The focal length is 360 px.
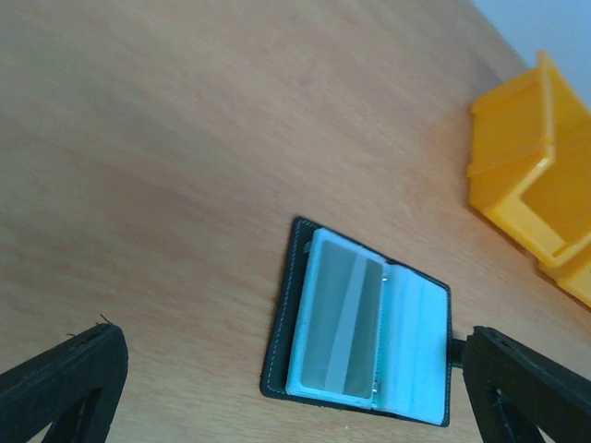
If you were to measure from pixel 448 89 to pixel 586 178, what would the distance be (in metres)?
0.17

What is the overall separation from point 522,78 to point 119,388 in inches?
16.81

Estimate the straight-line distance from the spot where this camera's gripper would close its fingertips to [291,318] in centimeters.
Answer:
11.1

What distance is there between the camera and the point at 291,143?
0.24 metres

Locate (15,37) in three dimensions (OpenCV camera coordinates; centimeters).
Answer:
(-12.9, -8.4, 16.7)

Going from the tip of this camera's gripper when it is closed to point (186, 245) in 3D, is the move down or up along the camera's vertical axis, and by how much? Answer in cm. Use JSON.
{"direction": "up", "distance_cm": 2.0}

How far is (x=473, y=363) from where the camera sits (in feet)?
0.30

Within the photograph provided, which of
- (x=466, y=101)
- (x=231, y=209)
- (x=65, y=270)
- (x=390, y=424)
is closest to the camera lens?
(x=65, y=270)

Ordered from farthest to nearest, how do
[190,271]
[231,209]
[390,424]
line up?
1. [390,424]
2. [231,209]
3. [190,271]

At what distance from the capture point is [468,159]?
0.37 meters

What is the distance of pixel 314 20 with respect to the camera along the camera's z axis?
0.29 m

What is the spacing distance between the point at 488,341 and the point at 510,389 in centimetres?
1.1

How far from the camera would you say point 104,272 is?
0.16 metres

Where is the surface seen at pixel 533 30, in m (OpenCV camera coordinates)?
(0.347, -0.271, 0.517)

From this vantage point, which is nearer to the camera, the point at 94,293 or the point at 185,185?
the point at 94,293

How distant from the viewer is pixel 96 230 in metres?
0.17

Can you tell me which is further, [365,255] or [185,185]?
[365,255]

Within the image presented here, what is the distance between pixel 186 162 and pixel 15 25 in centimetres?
9.8

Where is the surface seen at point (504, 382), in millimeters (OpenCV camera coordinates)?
(46, 35, 77)

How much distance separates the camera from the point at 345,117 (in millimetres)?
282

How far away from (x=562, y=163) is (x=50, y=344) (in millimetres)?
486

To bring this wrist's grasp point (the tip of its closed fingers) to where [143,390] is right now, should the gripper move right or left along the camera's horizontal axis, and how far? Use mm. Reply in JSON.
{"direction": "left", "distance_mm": 67}

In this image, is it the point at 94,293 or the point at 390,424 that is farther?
the point at 390,424

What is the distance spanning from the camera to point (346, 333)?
0.22m

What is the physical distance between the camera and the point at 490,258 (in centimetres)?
34.7

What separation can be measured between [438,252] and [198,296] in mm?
208

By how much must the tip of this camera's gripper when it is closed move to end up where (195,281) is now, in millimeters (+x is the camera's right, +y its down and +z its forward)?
(-50, -2, 89)
